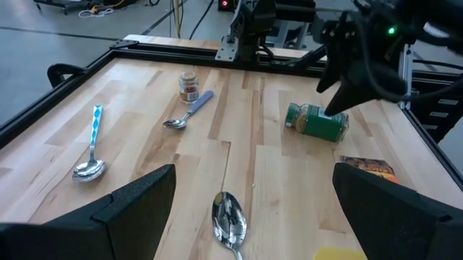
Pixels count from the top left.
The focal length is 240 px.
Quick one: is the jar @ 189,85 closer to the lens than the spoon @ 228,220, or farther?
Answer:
Farther
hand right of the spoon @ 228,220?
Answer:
Yes
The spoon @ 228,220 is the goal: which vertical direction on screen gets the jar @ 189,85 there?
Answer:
Down
